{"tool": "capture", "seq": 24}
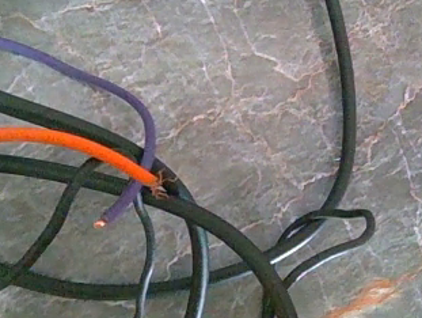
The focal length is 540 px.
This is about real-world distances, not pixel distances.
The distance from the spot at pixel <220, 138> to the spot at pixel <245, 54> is 2.0 centimetres.
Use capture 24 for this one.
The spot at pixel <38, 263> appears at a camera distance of 11.0 centimetres.
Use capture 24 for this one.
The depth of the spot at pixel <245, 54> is 12.2 centimetres.
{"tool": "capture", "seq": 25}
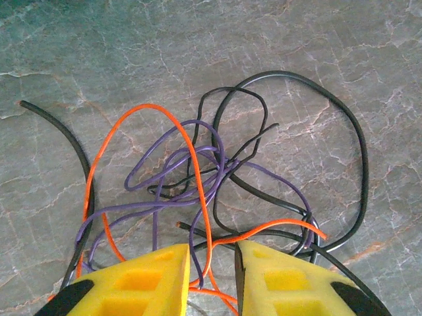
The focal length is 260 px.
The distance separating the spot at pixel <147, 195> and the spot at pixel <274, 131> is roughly 8.0 centimetres.
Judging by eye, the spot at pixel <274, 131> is 15.0 centimetres from the camera.
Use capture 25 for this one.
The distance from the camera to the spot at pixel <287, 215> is 15.1 centimetres.
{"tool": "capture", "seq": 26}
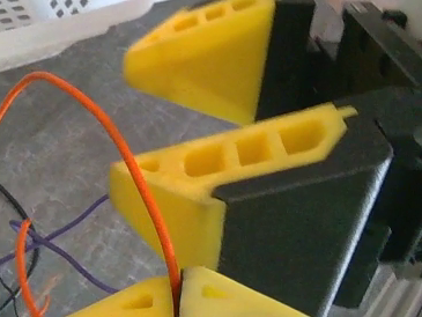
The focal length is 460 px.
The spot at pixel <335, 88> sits 17.0 centimetres from the camera.
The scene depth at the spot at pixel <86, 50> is 38.6 centimetres.
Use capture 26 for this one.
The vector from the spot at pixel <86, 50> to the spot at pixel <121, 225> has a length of 15.6 centimetres.
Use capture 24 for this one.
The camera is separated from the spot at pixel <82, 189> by 11.3 centimetres.
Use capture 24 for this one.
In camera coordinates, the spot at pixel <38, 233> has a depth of 11.1 centimetres.
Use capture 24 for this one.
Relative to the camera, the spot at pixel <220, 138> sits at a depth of 12.0 centimetres.
